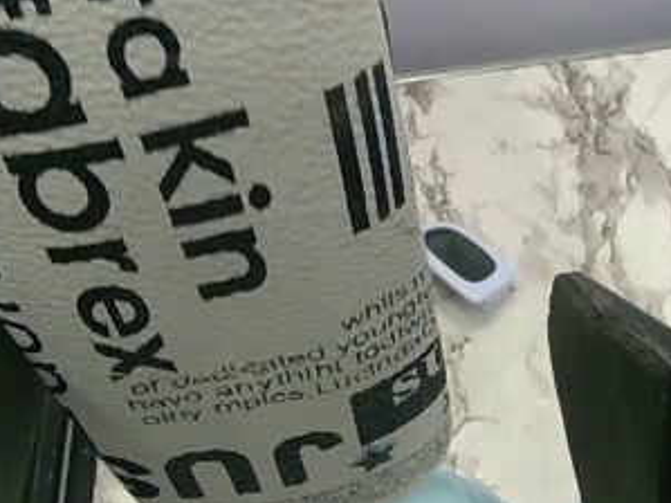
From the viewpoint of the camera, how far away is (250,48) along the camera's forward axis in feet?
0.297

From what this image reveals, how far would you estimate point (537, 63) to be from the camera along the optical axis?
0.695 meters

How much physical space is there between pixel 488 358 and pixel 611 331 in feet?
1.377

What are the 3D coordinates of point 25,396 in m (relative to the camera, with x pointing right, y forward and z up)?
(-0.043, 0.126, -0.020)

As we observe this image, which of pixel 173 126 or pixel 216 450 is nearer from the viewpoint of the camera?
pixel 173 126

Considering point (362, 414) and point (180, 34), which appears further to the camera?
point (362, 414)

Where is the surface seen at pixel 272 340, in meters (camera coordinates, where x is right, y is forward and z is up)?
(-0.008, 0.112, -0.011)

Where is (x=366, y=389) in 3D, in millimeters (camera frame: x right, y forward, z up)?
(4, 119, -18)

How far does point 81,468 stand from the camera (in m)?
0.509

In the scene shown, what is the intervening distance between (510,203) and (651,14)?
25.9cm

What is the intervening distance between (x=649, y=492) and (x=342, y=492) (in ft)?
0.152

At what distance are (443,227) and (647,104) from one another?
209 millimetres

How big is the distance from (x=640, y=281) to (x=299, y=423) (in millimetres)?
473

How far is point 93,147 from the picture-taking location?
0.093 m

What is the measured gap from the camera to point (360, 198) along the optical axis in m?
0.105

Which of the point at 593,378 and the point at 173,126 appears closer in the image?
the point at 173,126

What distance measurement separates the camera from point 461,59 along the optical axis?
0.744 metres

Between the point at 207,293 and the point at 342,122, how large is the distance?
0.026 metres

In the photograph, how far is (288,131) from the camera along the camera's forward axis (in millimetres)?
97

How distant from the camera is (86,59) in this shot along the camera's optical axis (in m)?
0.088

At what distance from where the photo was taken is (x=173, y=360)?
0.112m
